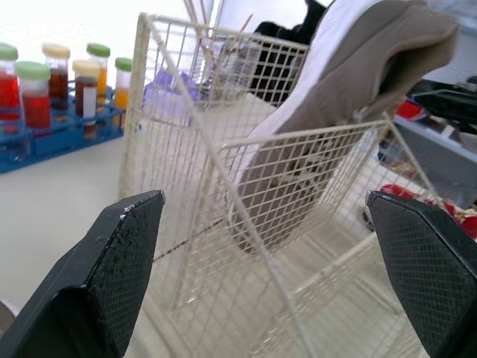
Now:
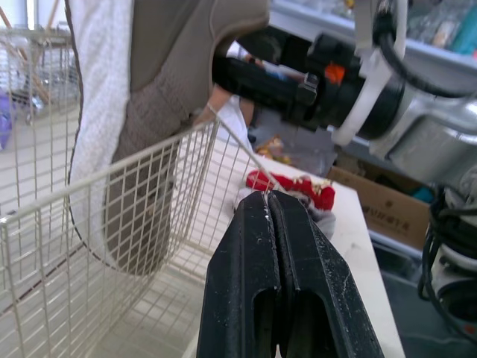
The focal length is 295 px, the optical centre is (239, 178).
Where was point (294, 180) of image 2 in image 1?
[434, 201]
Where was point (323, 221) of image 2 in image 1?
hidden
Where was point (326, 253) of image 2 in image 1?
on the gripper
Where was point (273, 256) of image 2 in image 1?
on the gripper
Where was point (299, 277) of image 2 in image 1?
on the gripper
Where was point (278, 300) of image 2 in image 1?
on the gripper
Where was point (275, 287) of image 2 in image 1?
on the gripper
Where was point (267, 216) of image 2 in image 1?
on the gripper
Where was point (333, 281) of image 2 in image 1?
on the gripper
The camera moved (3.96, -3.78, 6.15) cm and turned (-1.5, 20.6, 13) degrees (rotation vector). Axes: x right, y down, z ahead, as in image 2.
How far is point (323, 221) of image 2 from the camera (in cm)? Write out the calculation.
In image 1: hidden, so can't triangulate
Depth ≈ 45.5 cm
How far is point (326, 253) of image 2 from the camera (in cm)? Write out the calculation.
In image 1: it moves with the camera, so can't triangulate
Depth ≈ 6.5 cm
